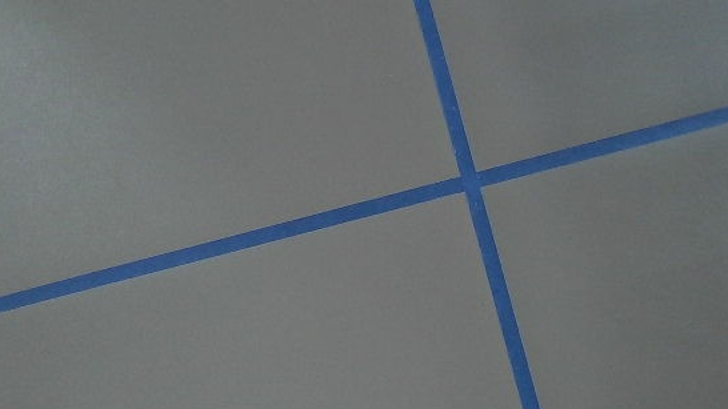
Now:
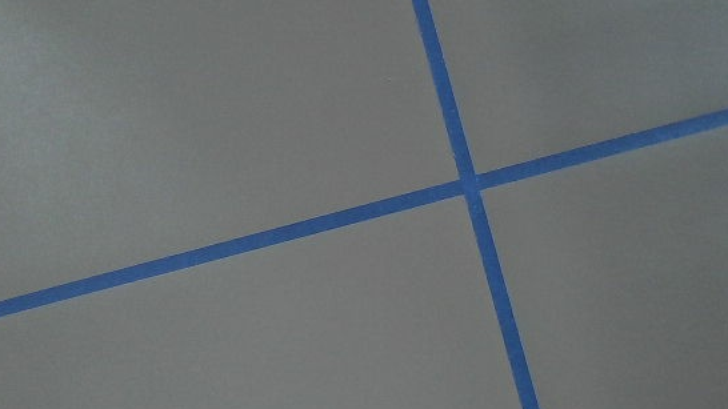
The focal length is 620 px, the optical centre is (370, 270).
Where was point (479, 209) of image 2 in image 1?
[479, 206]
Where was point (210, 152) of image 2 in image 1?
[209, 148]
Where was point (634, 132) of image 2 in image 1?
[634, 130]
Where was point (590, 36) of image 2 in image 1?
[590, 34]
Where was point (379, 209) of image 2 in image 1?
[379, 206]
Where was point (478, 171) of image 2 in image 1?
[478, 168]
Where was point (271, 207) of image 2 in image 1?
[270, 203]
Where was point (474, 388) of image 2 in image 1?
[473, 385]
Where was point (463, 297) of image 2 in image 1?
[463, 295]
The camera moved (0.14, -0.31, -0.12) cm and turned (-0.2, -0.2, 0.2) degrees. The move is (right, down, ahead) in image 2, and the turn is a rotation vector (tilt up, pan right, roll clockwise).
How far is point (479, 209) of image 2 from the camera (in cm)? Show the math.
Same point in image 1: (479, 206)
Lens distortion: small
Without the rotation = (479, 206) rotated by (0.2, 0.2, -0.2) degrees = (481, 203)
Parallax in y = 203 - 209 = -6 px, too small to triangulate
Estimated depth ~ 38.4 cm
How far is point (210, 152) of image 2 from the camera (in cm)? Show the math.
Same point in image 1: (209, 148)
Lens distortion: small
Without the rotation = (209, 148) rotated by (0.2, 0.2, -0.2) degrees = (211, 146)
Parallax in y = 146 - 152 = -6 px, too small to triangulate
Estimated depth ~ 39.8 cm
